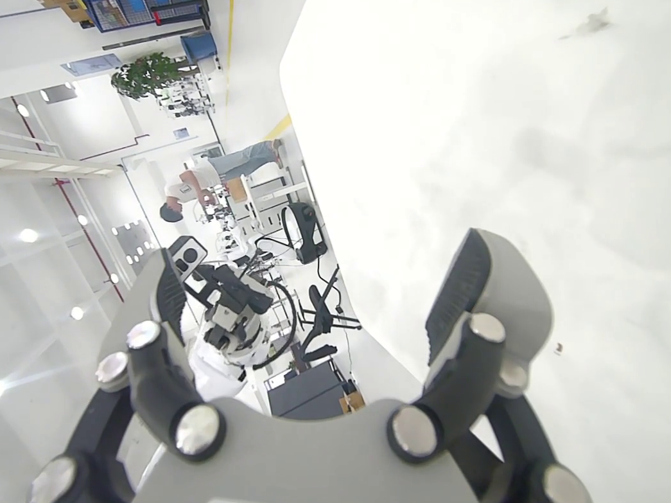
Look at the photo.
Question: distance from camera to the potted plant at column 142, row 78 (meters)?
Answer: It's about 4.710 m away.

